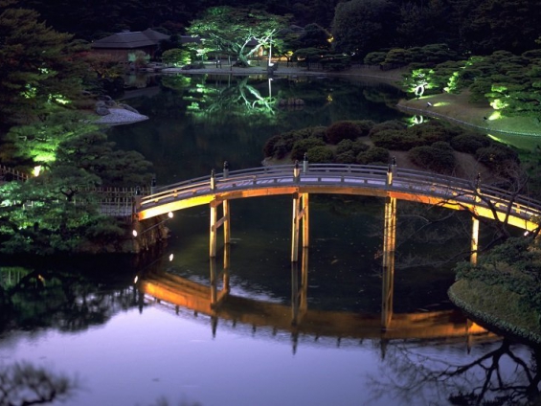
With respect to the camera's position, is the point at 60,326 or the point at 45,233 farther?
the point at 45,233

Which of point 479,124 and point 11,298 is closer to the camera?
point 11,298

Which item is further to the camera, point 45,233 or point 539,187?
point 539,187

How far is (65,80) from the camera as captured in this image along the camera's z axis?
49494 millimetres

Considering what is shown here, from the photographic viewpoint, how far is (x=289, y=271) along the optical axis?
108ft

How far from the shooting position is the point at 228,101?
258 feet

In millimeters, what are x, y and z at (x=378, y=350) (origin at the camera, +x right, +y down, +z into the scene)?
(3135, 4287, 26408)

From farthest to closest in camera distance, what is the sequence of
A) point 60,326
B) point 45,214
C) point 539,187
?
1. point 539,187
2. point 45,214
3. point 60,326

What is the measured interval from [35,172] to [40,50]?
10583 mm

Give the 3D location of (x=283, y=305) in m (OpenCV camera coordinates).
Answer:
(0.44, 3.37, 29.88)

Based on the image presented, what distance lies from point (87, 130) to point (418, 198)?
1571 cm

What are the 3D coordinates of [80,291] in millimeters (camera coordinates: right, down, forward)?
(-6436, 3007, 30934)

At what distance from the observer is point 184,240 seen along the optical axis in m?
36.5

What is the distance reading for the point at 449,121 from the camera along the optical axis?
68.5 m

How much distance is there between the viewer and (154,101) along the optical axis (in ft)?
254

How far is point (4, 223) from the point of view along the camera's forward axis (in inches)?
1347

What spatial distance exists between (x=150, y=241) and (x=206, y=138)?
84.9 feet

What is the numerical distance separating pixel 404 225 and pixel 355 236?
2.05 metres

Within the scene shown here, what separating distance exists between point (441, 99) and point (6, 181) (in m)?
43.9

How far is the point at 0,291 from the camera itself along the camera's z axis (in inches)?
1207

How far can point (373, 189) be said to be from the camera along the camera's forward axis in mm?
32627

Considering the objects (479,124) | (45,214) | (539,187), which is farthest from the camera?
(479,124)

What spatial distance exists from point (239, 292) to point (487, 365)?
9196 millimetres
